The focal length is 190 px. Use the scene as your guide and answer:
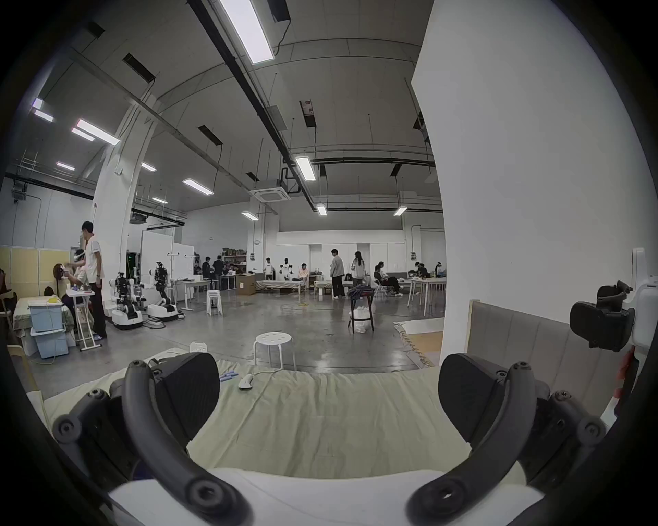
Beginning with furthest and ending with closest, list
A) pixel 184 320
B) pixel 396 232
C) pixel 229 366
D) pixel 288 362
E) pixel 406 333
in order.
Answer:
pixel 396 232 → pixel 184 320 → pixel 406 333 → pixel 288 362 → pixel 229 366

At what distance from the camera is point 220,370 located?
0.884 metres

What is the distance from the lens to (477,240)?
97.8 centimetres

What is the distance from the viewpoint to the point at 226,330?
2956 mm

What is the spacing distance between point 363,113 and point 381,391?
6.229 meters

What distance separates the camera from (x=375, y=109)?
14.106 ft

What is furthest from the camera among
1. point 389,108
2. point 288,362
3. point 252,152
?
point 252,152

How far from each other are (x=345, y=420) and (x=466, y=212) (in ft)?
4.468

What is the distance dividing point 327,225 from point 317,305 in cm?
474.6

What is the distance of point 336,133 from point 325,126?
1.575 feet

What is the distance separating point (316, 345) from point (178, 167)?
8696mm

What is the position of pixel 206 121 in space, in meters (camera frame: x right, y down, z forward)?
(-3.695, -4.283, 4.041)

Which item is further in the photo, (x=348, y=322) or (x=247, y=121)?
(x=247, y=121)

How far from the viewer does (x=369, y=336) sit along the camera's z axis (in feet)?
9.529

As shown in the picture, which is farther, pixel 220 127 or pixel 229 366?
pixel 220 127

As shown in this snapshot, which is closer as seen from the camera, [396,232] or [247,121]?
[247,121]

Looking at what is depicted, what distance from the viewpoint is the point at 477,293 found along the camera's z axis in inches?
38.33

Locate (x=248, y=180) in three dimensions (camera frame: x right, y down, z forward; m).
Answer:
(-3.887, -4.021, 8.411)

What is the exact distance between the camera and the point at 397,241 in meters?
8.853

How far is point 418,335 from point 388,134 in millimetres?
6047

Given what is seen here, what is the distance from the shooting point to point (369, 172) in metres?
8.188

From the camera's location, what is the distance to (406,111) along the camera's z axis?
13.781ft

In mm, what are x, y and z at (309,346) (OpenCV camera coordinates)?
(-269, 1136, 2514)
